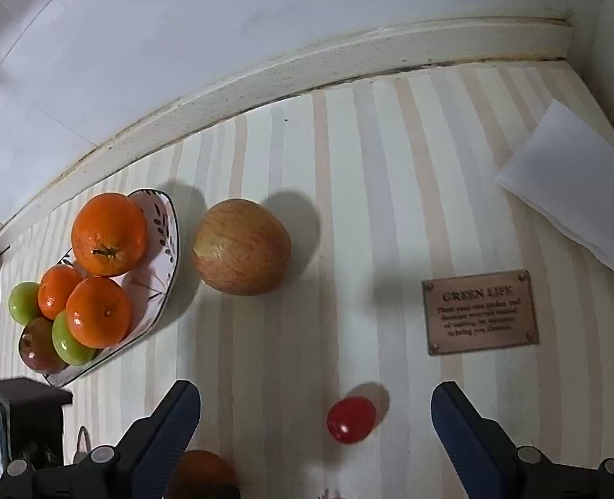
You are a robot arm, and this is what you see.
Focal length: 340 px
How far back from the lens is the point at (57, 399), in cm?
9.3 centimeters
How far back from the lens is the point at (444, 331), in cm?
19.1 centimeters
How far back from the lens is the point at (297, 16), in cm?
24.1 centimeters
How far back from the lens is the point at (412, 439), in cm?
17.3 centimeters
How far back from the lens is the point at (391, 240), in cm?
22.5 centimeters
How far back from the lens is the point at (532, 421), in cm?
15.0 centimeters
